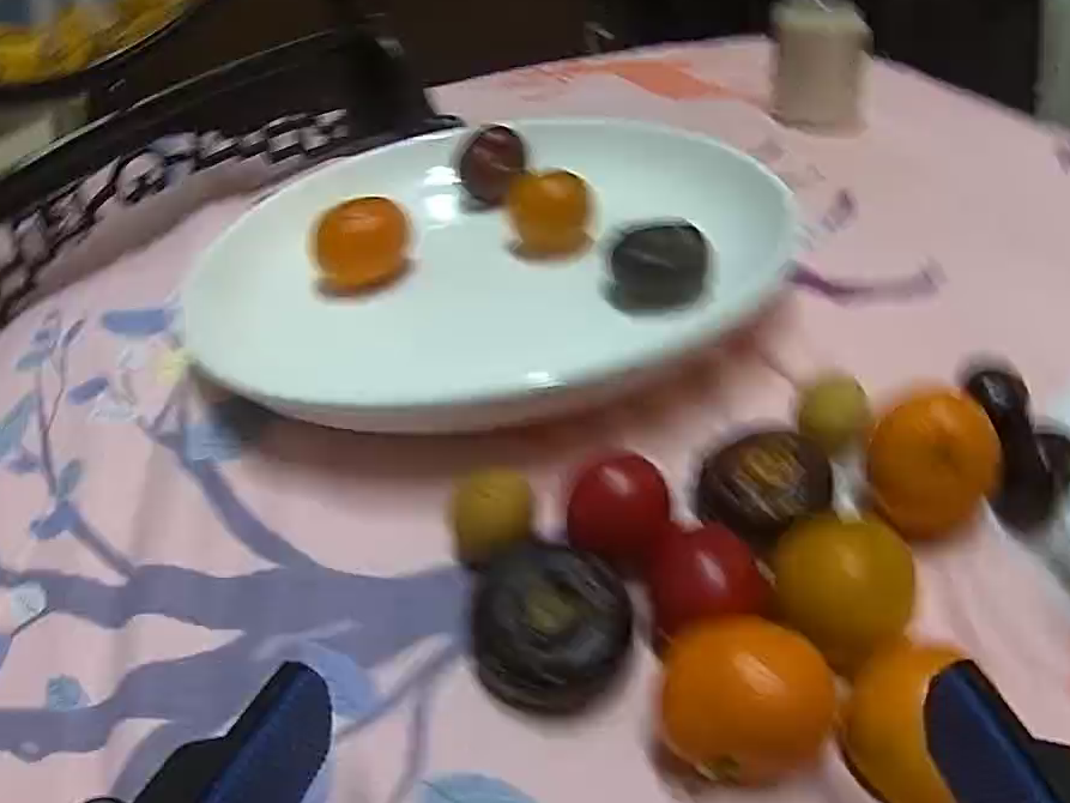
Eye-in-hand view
- Let's figure out how wide the dark fruit located at 548,607 is.
(1) 3.7 cm (2) 1.9 cm
- 1
- Please compare the smooth orange fruit located at 747,688 and the dark fruit located at 548,607 and say which is nearer to the camera.
(1) the smooth orange fruit (2) the dark fruit
- 1
- Any idea how far the smooth orange fruit located at 747,688 is from the dark fruit located at 548,607?
(1) 0.8 cm (2) 5.1 cm (3) 2.8 cm (4) 1.5 cm
- 2
